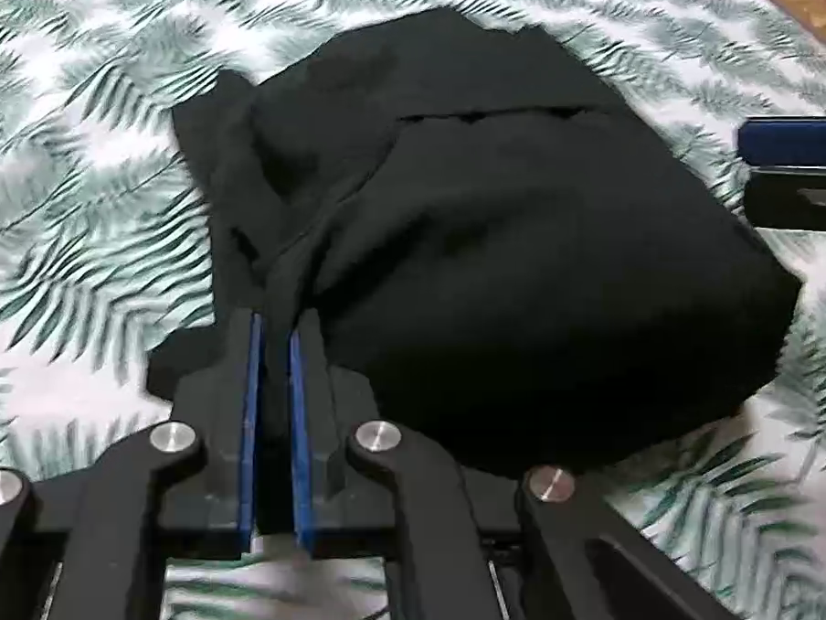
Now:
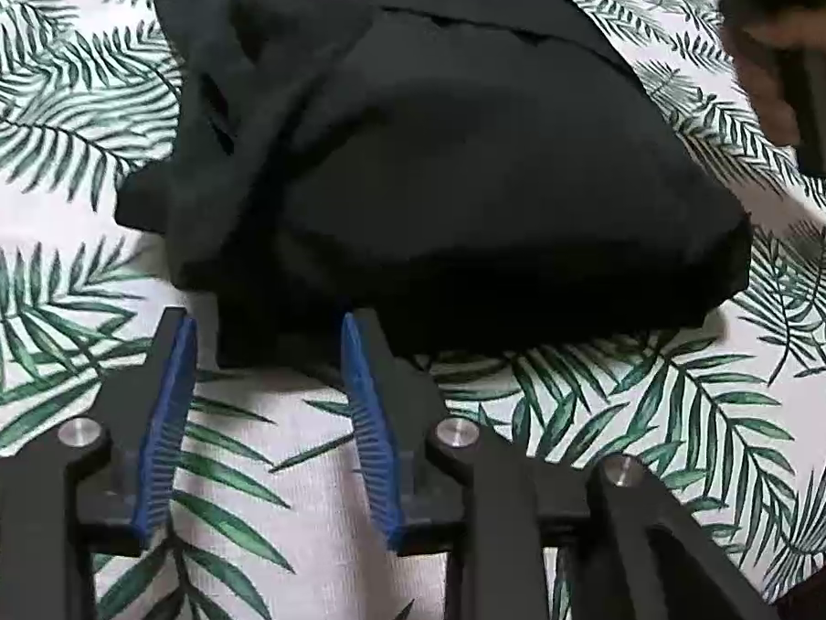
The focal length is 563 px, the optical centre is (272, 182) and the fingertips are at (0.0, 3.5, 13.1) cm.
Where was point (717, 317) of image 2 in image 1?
[748, 415]
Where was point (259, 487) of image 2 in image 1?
out of view
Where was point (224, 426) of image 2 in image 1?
[264, 610]
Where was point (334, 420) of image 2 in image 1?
[366, 597]
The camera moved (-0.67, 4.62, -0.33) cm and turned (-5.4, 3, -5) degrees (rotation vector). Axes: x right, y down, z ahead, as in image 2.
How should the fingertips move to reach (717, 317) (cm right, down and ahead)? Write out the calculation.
In image 1: (748, 415)
Lens distortion: too large to triangulate
Estimated depth ~ 18.8 cm
Right of the camera ~ 20.0 cm
Down from the camera ~ 6.1 cm
Offset = (right, down, depth) - fingertips = (20.0, 6.1, 18.8) - (0.0, 3.5, 13.1) = (20.0, 2.6, 5.7) cm
Would the fingertips close on that exact spot? no
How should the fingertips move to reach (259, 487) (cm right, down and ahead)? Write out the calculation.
In image 1: out of view, so can't triangulate
Estimated depth ~ 13.1 cm
Right of the camera ~ -0.3 cm
Down from the camera ~ 7.9 cm
Offset = (right, down, depth) - fingertips = (-0.3, 7.9, 13.1) - (0.0, 3.5, 13.1) = (-0.3, 4.4, 0.0) cm
Would the fingertips close on that exact spot? no
